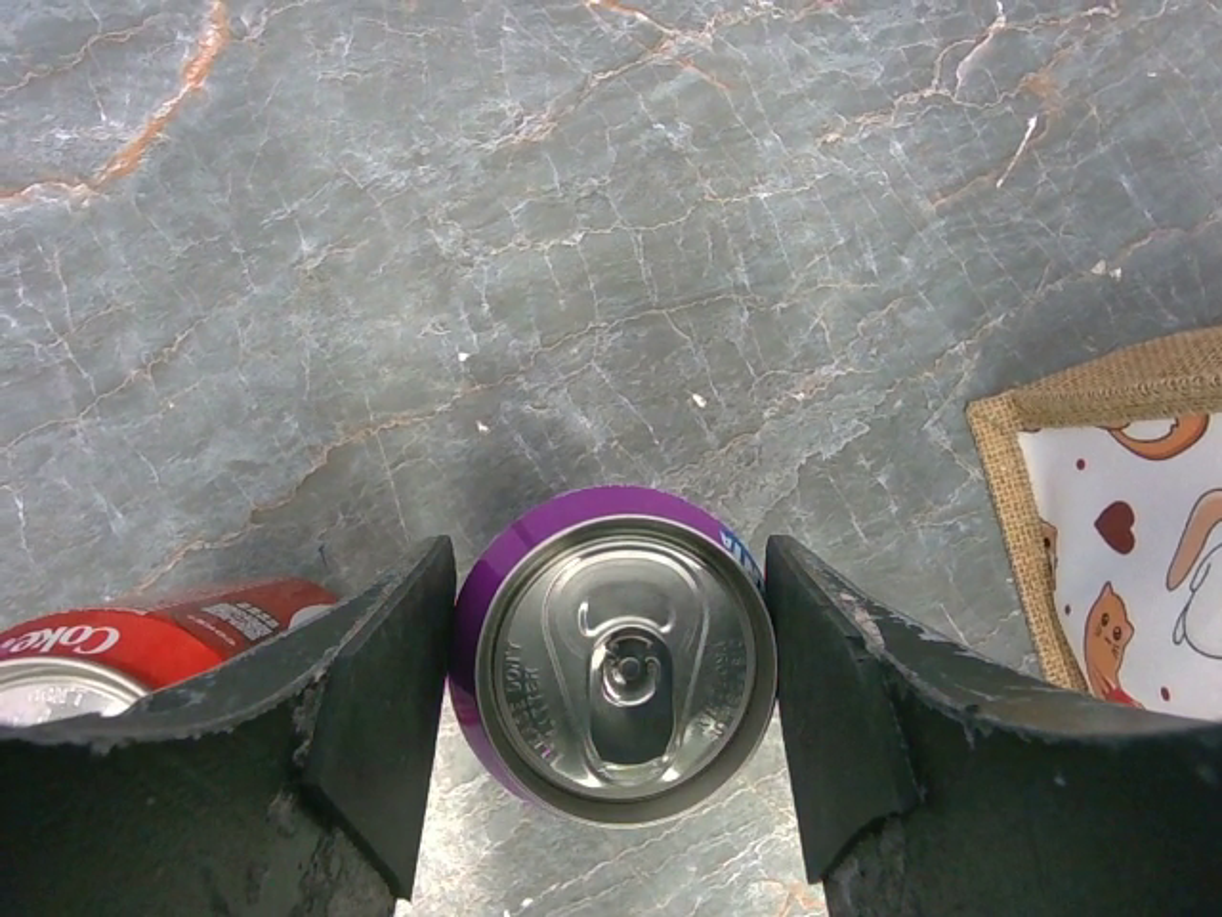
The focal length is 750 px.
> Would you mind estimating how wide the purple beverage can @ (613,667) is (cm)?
5.8
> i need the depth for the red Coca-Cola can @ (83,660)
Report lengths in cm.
12.1
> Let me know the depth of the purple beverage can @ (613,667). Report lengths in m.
0.130
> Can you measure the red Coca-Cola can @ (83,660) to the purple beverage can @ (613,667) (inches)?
3.5
